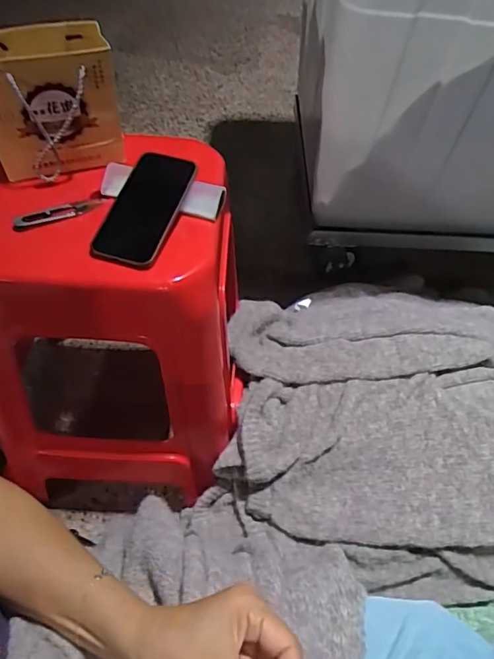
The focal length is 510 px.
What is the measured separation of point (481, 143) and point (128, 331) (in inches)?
28.16

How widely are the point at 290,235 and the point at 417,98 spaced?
1.544 feet

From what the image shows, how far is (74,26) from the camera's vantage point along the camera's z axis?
0.58 meters

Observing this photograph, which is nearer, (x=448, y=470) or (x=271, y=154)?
(x=448, y=470)

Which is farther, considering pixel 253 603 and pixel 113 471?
pixel 113 471

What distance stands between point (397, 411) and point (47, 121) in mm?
638

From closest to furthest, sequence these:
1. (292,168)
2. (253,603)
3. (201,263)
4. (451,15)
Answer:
1. (253,603)
2. (201,263)
3. (451,15)
4. (292,168)

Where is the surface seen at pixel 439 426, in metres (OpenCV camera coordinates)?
(0.300, 0.152, 0.800)

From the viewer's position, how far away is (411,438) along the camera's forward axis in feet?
2.62

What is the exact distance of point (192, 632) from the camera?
1.081 ft

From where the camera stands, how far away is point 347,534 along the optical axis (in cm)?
76.2

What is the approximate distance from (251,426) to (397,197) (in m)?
0.55

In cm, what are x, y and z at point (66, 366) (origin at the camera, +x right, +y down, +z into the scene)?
(-34.8, 7.2, 99.0)

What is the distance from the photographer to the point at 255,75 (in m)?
1.70

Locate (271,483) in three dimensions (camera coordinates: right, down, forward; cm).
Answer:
(3.7, 23.3, 78.1)

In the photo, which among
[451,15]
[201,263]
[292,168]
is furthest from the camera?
[292,168]

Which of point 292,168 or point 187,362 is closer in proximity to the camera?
point 187,362

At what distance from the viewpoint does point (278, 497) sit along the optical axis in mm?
777

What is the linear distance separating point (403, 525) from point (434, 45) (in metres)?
0.71

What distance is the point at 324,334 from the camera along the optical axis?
0.88 m

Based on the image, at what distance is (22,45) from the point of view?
0.59 m

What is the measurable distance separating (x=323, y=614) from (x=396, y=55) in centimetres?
74.6

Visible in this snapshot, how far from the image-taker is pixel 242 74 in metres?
1.71
